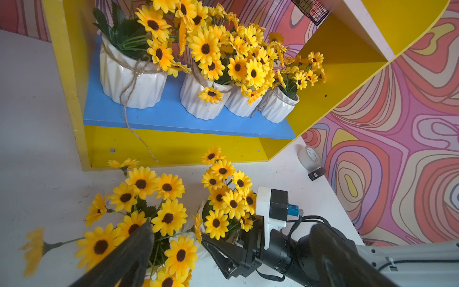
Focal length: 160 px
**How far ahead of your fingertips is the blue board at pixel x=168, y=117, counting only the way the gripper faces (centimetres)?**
21.0 cm

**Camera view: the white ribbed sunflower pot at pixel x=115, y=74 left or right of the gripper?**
left

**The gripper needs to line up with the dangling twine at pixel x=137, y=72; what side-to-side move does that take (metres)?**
0.125 m to the left

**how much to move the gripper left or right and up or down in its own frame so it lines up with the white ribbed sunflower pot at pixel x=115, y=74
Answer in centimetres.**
15.4 cm to the left, 6.6 cm up

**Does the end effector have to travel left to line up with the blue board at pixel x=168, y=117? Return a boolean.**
true

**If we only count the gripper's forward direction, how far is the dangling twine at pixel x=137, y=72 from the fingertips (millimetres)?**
170 mm

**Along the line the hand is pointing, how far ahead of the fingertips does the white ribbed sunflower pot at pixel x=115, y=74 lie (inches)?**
6.5 in

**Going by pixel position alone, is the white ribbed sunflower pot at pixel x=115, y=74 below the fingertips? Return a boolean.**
false

